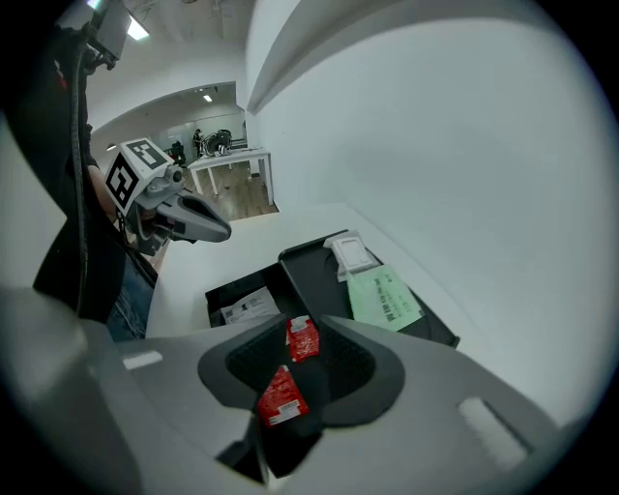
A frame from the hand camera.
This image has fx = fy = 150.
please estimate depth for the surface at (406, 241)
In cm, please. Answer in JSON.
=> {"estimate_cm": 33.7}
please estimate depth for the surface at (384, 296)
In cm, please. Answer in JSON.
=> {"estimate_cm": 16.9}
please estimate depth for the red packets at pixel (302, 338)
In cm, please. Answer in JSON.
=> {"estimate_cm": 18.2}
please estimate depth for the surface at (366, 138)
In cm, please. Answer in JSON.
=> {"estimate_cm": 36.7}
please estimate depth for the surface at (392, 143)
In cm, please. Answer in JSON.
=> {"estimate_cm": 29.8}
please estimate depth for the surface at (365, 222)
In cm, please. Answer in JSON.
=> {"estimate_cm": 43.8}
